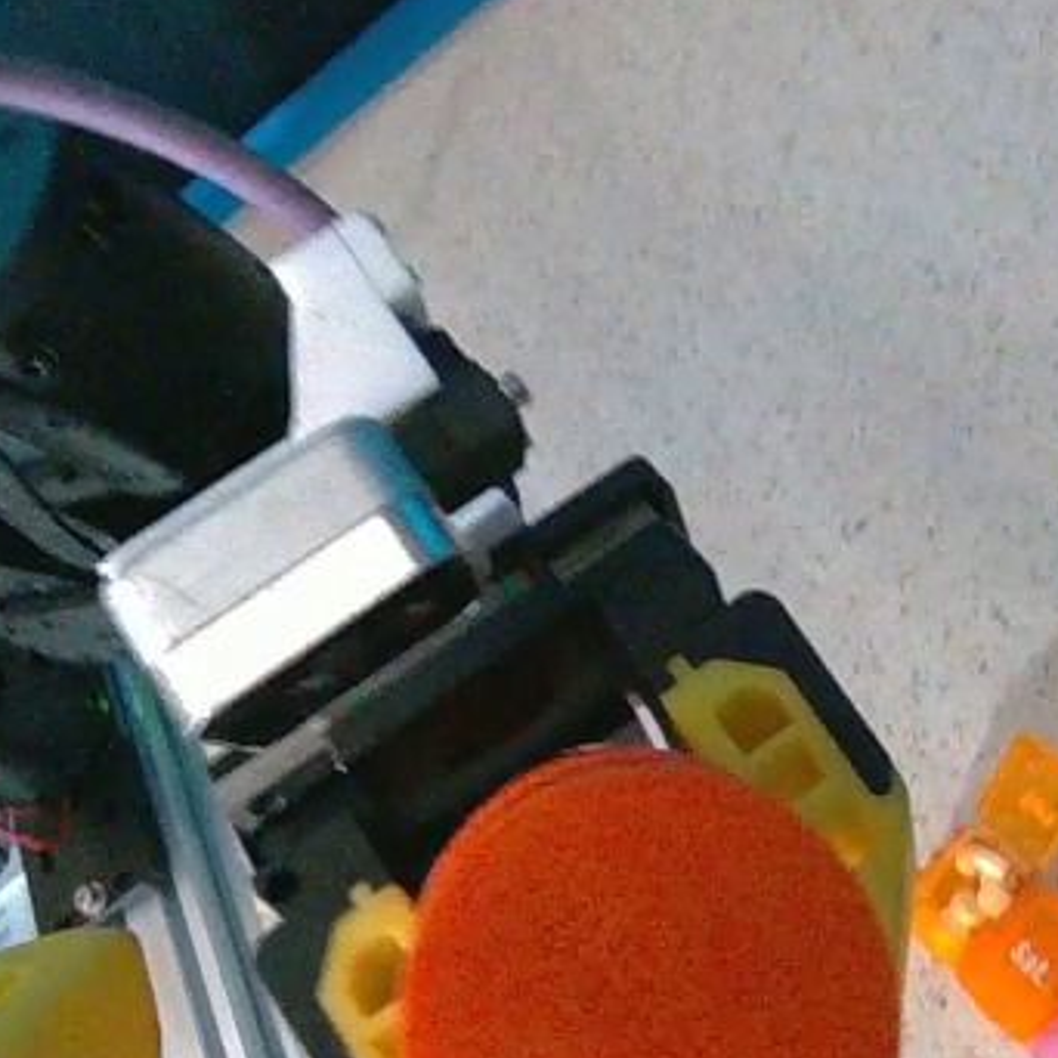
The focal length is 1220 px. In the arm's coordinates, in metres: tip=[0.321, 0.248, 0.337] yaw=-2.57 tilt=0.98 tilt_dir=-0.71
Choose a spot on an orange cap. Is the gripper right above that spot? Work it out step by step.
Orange cap: pixel (654, 982)
Where the gripper would land: (724, 1012)
Error right in the picture ≈ -0.006 m
Error up in the picture ≈ 0.003 m
Picture right, in the arm's axes = (cos(yaw), sin(yaw)) = (cos(-2.57), sin(-2.57)) = (-0.841, -0.541)
Picture up, in the arm's axes = (-sin(yaw), cos(yaw)) = (0.541, -0.841)
Move = error right * picture right + error up * picture up = -0.006 * (-0.841, -0.541) + 0.003 * (0.541, -0.841) = (0.007, 0.001) m
Goal = tip + move = (0.321, 0.248) + (0.007, 0.001) = (0.328, 0.249) m
Distance to move = sqrt(0.007^2 + 0.001^2) = 0.007 m
Lined up (within 0.02 m)? 0.007 < 0.02, so yes
